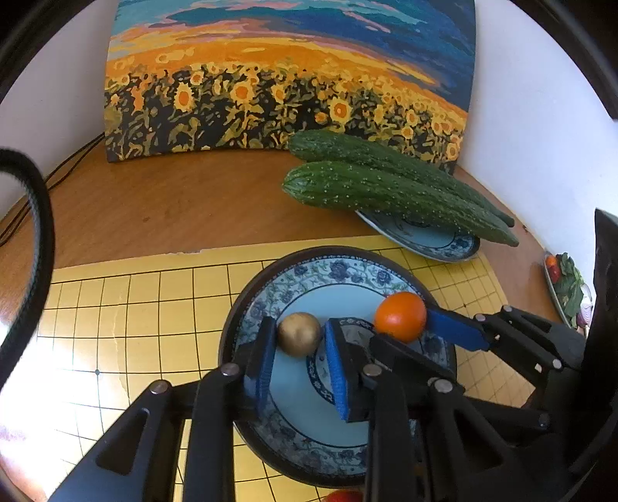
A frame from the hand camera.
**So how far is the orange at (399, 317) from the sunflower painting at (270, 77) (meters)? A rough figure will do. Use a full sentence.**
The actual distance between the orange at (399, 317) and the sunflower painting at (270, 77) is close to 0.25 m.

**Depth to the small round brown fruit at (299, 333), please. Answer in meters. A rough figure will do. Use a full sentence.**
The small round brown fruit at (299, 333) has a depth from the camera of 0.11 m.

**Looking at this photo, what's the depth of the blue-patterned plate at (317, 270) (meters)? A rough figure will do. Use a full sentence.**
From the lens, the blue-patterned plate at (317, 270) is about 0.16 m away.

**Estimate how far from the lens the orange at (399, 317) is. Answer in meters. A rough figure will do. Use a full sentence.**
In this image, the depth of the orange at (399, 317) is roughly 0.12 m.

**From this vantage point, how far off is the yellow grid board at (116, 308) (meters)? A rough figure will do. Use a full sentence.**
The image puts the yellow grid board at (116, 308) at a depth of 0.12 m.

